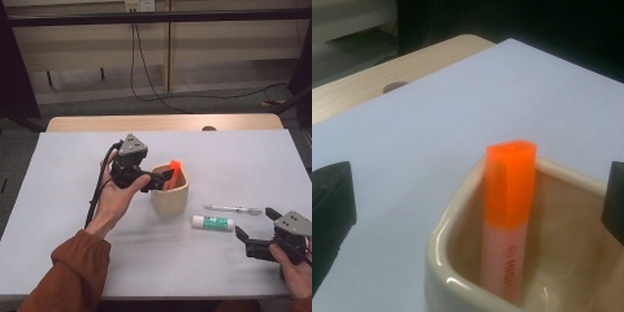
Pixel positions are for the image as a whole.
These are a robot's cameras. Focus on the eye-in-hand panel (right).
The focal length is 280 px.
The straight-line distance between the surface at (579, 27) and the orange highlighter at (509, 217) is eighty centimetres.
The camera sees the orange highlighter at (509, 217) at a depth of fourteen centimetres.
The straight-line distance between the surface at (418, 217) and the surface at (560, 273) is twelve centimetres.
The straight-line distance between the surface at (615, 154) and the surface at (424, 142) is twenty-one centimetres.
